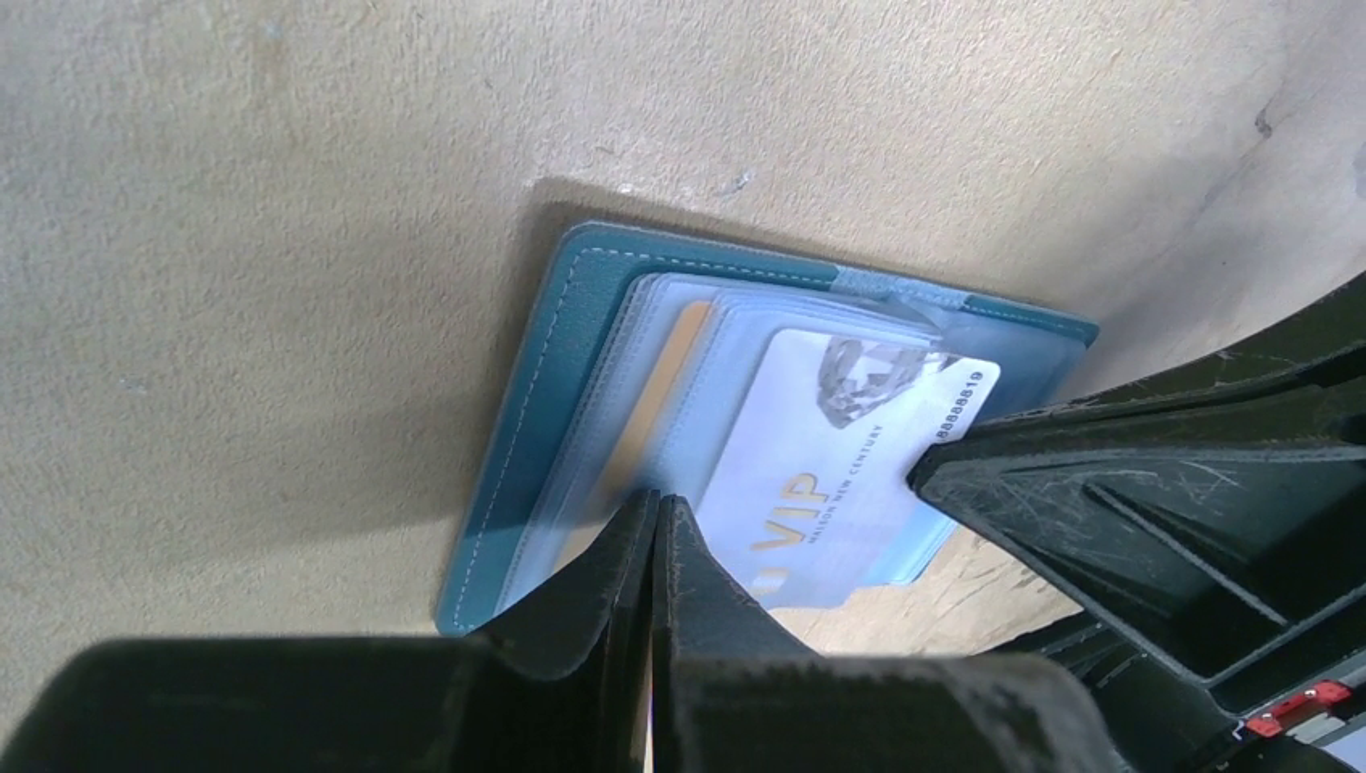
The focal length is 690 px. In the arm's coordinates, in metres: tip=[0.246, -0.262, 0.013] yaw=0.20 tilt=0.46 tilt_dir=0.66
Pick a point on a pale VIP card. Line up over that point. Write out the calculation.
Pale VIP card: at (856, 401)
Going straight down, the gripper lands at: (639, 475)
Gap right in the picture ≈ 0.044 m
Gap up in the picture ≈ 0.018 m
Picture right, in the arm's axes = (cos(yaw), sin(yaw)) = (cos(0.20), sin(0.20)) = (0.980, 0.199)
Picture up, in the arm's axes = (-sin(yaw), cos(yaw)) = (-0.199, 0.980)
Move = gap right × picture right + gap up × picture up = 0.044 × (0.980, 0.199) + 0.018 × (-0.199, 0.980) = (0.040, 0.026) m
Target = tip + move = (0.246, -0.262) + (0.040, 0.026) = (0.286, -0.236) m
Length of the move = √(0.040² + 0.026²) = 0.048 m
Lined up before moving (within 0.02 m)? 0.048 ≥ 0.02, so no
